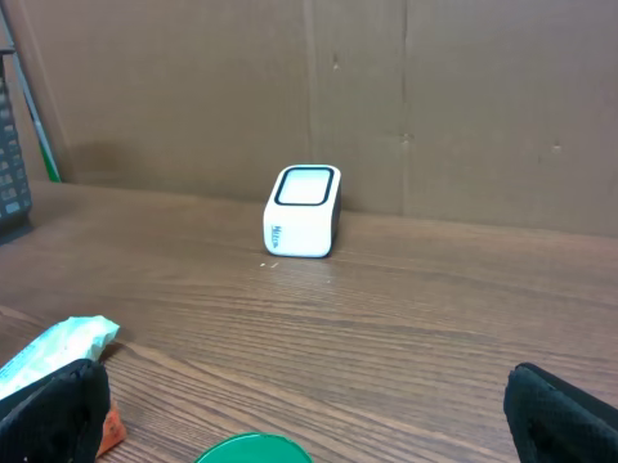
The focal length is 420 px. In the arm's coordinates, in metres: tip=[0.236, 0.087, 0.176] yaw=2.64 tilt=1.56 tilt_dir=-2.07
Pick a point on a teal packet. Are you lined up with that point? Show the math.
Teal packet: at (75, 340)
Spot straight below the gripper: below the image
Gap right in the image: about -0.222 m
Gap up in the image: about 0.222 m
Image right, in the arm's axes = (cos(yaw), sin(yaw)) = (cos(2.64), sin(2.64)) = (-0.877, 0.481)
Image up, in the arm's axes = (-sin(yaw), cos(yaw)) = (-0.481, -0.877)
Move = gap right * image right + gap up * image up = -0.222 * (-0.877, 0.481) + 0.222 * (-0.481, -0.877) = (0.088, -0.301) m
New position = tip + move = (0.236, 0.087) + (0.088, -0.301) = (0.324, -0.214) m
Distance to move = sqrt(0.088^2 + (-0.301)^2) = 0.314 m
Lined up (within 0.02 m)? 0.314 >= 0.02, so no
